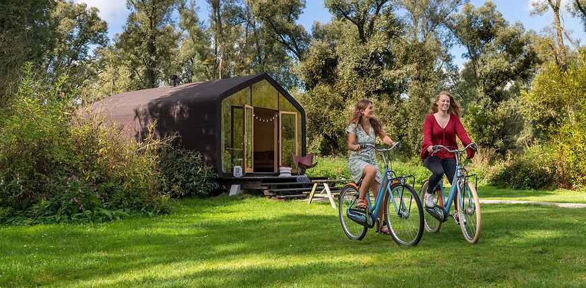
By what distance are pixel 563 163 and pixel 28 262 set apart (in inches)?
543

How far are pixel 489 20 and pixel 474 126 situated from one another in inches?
296

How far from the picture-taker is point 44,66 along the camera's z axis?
1650 centimetres

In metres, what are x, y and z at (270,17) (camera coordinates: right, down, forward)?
(-1.26, -7.06, 27.12)

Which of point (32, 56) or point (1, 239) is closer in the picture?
point (1, 239)

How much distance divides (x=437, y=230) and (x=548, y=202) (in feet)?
16.3

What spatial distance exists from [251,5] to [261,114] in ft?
48.7

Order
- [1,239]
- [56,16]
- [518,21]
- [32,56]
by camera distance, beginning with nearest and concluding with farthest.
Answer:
1. [1,239]
2. [32,56]
3. [56,16]
4. [518,21]

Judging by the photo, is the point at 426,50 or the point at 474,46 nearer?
the point at 426,50

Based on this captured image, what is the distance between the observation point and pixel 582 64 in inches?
622

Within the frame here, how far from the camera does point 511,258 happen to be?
4023 mm

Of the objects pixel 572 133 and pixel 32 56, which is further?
pixel 32 56

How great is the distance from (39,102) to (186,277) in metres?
5.57

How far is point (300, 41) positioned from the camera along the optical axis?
28.7m

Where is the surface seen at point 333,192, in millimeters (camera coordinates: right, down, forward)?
(1003, 1202, 12000)

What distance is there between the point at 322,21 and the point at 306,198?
2020 centimetres

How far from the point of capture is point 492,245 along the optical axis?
4637mm

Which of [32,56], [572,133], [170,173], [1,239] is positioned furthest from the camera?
[32,56]

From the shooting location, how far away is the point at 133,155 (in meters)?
8.35

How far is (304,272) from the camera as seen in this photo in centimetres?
367

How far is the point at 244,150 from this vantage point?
1320 cm

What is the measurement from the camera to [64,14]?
2930 centimetres

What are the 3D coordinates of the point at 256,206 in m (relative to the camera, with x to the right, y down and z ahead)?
(-0.72, 1.26, 9.72)
